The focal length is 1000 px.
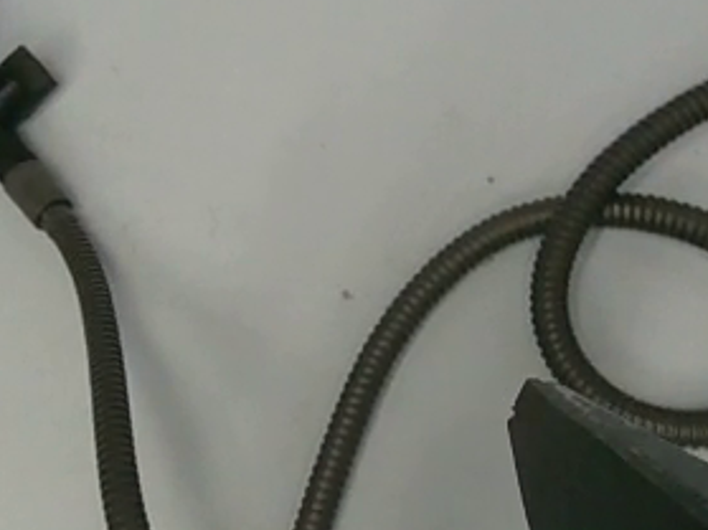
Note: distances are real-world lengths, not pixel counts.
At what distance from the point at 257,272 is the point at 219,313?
23 mm

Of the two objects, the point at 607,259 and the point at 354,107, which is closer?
the point at 607,259

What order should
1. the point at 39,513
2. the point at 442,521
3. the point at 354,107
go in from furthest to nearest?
1. the point at 354,107
2. the point at 39,513
3. the point at 442,521

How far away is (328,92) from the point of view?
1.417 feet

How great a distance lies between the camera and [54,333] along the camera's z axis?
41.9 cm

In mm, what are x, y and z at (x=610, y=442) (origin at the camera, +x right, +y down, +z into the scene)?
(29, 21, 118)

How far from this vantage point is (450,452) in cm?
36.7

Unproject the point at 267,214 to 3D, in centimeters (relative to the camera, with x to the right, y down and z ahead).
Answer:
(-3.7, -2.1, 41.8)

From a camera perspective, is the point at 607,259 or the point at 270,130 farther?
the point at 270,130

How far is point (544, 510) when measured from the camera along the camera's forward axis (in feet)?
0.461

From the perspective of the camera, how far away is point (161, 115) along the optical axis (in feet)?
1.467

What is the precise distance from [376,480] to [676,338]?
0.386ft

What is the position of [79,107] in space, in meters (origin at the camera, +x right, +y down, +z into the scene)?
(-0.130, -0.074, 0.459)

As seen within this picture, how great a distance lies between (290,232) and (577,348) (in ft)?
0.408

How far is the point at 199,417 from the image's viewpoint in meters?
0.392

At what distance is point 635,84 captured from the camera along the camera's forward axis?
0.403 metres

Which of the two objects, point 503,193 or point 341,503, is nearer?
point 341,503

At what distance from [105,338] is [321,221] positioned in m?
0.100

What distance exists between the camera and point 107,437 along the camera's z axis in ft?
1.130

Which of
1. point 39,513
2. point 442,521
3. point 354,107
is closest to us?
point 442,521

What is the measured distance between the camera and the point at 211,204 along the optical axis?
16.74 inches

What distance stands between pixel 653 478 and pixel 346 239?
0.997 ft

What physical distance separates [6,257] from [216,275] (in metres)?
0.104
